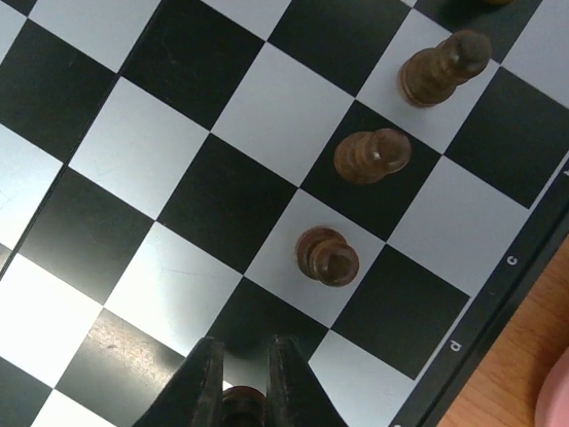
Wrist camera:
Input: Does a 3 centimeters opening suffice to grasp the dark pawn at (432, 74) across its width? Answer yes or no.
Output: yes
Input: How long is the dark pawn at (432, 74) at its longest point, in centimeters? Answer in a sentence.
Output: End to end, the dark pawn at (432, 74) spans about 2.7 centimeters.
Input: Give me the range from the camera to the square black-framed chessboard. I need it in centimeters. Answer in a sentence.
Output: The photo places the square black-framed chessboard at a depth of 12.1 centimeters.
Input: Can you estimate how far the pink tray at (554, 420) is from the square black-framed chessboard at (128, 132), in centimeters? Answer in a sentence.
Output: The 3D distance between the square black-framed chessboard at (128, 132) and the pink tray at (554, 420) comes to 16.2 centimeters.
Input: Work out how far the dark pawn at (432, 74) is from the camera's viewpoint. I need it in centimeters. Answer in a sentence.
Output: From the lens, the dark pawn at (432, 74) is about 10.3 centimeters away.
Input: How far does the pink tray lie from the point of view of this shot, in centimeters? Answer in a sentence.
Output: The pink tray lies at roughly 12.8 centimeters from the camera.
